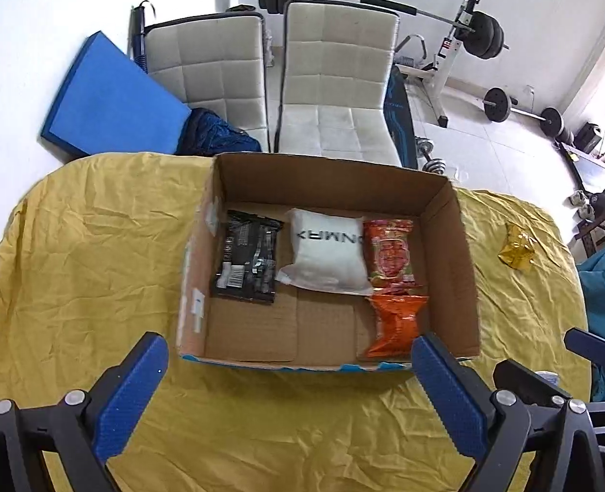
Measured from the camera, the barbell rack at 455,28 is 1320 millimeters away.
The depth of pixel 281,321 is 386 millimeters.
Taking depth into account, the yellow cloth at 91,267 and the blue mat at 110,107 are 403 millimeters apart.
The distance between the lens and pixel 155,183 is 467 millimeters.
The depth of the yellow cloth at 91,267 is 387 millimeters.
